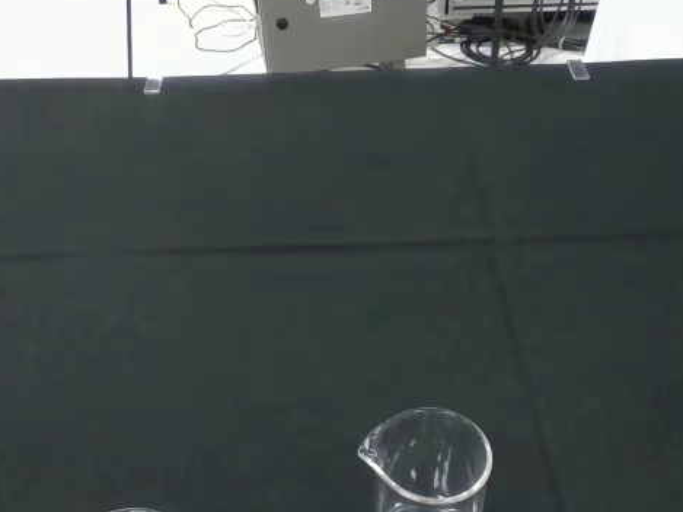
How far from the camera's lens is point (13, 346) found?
713 millimetres

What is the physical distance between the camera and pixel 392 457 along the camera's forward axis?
53.2 cm

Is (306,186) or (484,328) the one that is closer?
(484,328)

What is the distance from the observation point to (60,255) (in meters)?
0.804

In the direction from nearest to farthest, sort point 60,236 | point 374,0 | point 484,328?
point 484,328, point 60,236, point 374,0

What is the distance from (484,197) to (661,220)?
16.5 centimetres

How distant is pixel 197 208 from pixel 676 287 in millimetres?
441

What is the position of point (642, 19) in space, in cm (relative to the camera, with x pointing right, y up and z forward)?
(57.7, 45.3, 172.8)

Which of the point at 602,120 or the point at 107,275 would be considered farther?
the point at 602,120

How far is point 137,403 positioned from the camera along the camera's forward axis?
662 mm

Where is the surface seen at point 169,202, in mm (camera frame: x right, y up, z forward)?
(-166, 51, 865)

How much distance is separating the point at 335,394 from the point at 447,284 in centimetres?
16.0

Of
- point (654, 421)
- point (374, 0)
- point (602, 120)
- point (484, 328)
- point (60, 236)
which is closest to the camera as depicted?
point (654, 421)

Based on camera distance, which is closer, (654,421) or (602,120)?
(654,421)

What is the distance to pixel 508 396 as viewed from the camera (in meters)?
0.662

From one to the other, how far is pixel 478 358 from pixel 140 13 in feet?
7.558

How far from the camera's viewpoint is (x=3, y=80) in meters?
1.066

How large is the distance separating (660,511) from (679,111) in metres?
0.549

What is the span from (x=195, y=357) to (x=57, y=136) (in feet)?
1.269

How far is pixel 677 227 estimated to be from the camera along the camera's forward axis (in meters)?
0.825

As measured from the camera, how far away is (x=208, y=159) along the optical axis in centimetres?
92.7

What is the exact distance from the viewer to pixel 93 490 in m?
0.602

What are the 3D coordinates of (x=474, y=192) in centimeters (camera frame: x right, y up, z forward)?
(13.0, 6.2, 87.4)
